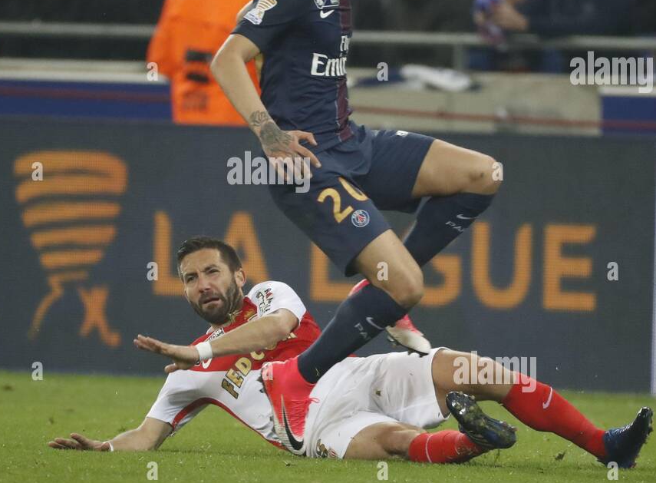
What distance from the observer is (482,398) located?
6569 millimetres

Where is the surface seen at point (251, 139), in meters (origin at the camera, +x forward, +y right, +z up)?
(9.92, -0.47, 0.63)

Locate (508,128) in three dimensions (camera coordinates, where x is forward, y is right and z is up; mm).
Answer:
(10679, 1188, 744)

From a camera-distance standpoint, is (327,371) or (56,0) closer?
(327,371)

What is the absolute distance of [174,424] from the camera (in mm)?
6818

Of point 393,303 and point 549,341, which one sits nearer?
point 393,303

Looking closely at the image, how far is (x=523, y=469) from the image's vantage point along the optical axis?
6.60 m

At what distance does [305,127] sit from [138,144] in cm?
343

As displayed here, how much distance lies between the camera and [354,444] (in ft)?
21.8

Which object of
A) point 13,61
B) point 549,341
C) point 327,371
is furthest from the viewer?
point 13,61

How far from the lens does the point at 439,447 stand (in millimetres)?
6535

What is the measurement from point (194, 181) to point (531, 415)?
4.13 metres

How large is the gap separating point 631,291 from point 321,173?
11.7 ft

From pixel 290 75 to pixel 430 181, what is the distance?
2.52 ft

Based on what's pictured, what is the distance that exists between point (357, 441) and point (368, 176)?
3.84ft

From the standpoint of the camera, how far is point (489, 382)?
637 centimetres

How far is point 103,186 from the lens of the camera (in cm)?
1007

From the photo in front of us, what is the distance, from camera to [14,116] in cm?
1034

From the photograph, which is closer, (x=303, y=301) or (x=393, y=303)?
(x=393, y=303)

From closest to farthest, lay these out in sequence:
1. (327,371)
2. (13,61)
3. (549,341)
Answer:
(327,371) < (549,341) < (13,61)

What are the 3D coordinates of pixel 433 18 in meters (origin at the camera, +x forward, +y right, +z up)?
(11.14, 0.73, 1.53)

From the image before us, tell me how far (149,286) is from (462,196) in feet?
11.3

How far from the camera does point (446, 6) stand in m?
11.1
